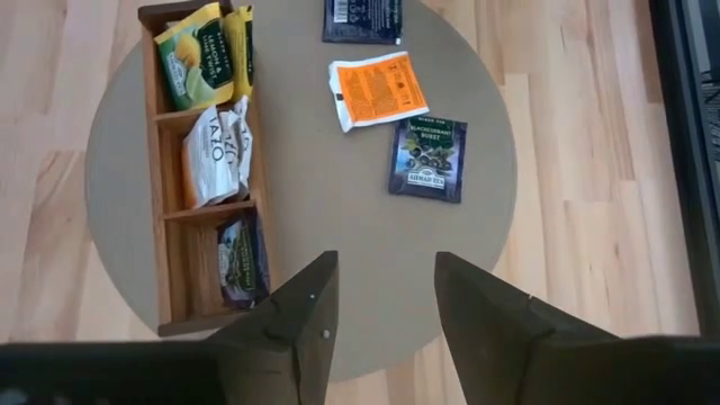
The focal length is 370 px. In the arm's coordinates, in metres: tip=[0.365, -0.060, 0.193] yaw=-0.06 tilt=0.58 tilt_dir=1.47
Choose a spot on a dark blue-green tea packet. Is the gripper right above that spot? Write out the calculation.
Dark blue-green tea packet: pixel (429, 145)
Where the gripper would land: (362, 279)
Error right in the picture ~ 0.058 m
Error up in the picture ~ 0.117 m
Picture right, in the arm's axes = (cos(yaw), sin(yaw)) = (cos(-0.06), sin(-0.06)) = (0.998, -0.060)
Picture up, in the arm's axes = (-sin(yaw), cos(yaw)) = (0.060, 0.998)
Move = error right * picture right + error up * picture up = 0.058 * (0.998, -0.060) + 0.117 * (0.060, 0.998) = (0.065, 0.113) m
Goal = tip + move = (0.365, -0.060) + (0.065, 0.113) = (0.430, 0.053) m
Distance to move = sqrt(0.065**2 + 0.113**2) = 0.130 m
Lined up (within 0.02 m)? 0.130 >= 0.02, so no
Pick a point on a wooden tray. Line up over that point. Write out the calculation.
Wooden tray: pixel (194, 309)
Where the gripper would land: (362, 279)
Error right in the picture ~ -0.132 m
Error up in the picture ~ -0.025 m
Picture right, in the arm's axes = (cos(yaw), sin(yaw)) = (cos(-0.06), sin(-0.06)) = (0.998, -0.060)
Picture up, in the arm's axes = (-sin(yaw), cos(yaw)) = (0.060, 0.998)
Move = error right * picture right + error up * picture up = -0.132 * (0.998, -0.060) + (-0.025) * (0.060, 0.998) = (-0.133, -0.017) m
Goal = tip + move = (0.365, -0.060) + (-0.133, -0.017) = (0.232, -0.077) m
Distance to move = sqrt((-0.133)**2 + (-0.017)**2) = 0.134 m
Lined up to begin with (within 0.02 m)? 0.134 >= 0.02, so no
